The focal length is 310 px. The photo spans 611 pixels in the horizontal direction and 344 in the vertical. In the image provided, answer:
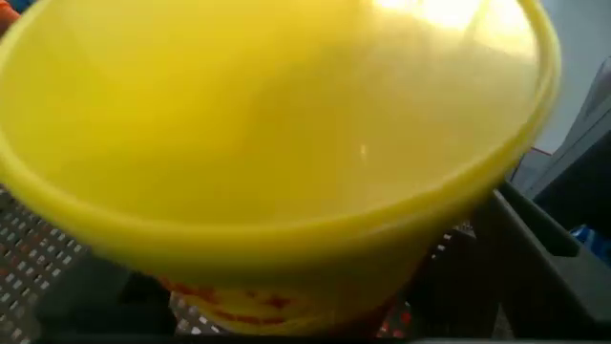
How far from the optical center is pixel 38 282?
259 millimetres

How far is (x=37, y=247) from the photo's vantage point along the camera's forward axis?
0.28 metres

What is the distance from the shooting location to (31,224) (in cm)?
29.1

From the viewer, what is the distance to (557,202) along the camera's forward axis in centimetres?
52.8

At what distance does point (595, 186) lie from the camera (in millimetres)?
468

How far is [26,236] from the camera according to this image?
283mm
